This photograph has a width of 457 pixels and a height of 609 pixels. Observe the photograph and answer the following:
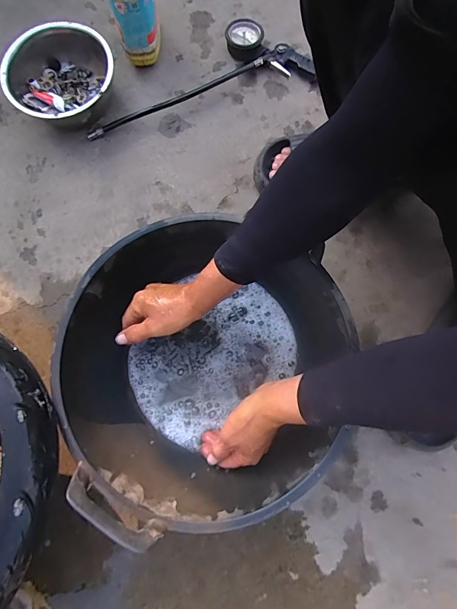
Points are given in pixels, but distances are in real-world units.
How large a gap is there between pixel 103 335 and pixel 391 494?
0.495m

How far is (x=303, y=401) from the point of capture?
0.425 meters

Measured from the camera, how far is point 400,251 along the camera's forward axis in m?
0.621

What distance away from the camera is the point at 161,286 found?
1.648 feet

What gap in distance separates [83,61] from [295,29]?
42.1cm

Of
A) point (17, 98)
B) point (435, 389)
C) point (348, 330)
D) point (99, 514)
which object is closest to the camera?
point (435, 389)

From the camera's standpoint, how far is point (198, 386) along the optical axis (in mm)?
575

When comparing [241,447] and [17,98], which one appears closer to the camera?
[241,447]

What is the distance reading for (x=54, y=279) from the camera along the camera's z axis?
1.980 feet

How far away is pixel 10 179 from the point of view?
2.012 ft

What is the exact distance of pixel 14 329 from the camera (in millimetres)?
600

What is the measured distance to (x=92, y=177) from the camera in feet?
2.032

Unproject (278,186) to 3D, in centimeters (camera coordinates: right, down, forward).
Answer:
(5.4, -12.9, 37.1)

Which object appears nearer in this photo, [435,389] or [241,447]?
[435,389]

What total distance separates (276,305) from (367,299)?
161mm

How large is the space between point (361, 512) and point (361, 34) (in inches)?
24.29

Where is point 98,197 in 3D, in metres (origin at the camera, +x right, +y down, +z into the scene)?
(-0.228, -0.192, 0.614)

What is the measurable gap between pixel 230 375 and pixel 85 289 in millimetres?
251

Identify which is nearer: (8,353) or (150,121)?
(8,353)

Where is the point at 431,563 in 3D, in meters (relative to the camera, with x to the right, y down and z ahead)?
(0.295, 0.368, 0.572)

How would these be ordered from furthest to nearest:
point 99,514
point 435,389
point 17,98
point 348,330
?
1. point 17,98
2. point 348,330
3. point 99,514
4. point 435,389

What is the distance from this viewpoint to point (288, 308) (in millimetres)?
610

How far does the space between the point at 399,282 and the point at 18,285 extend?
0.642 meters
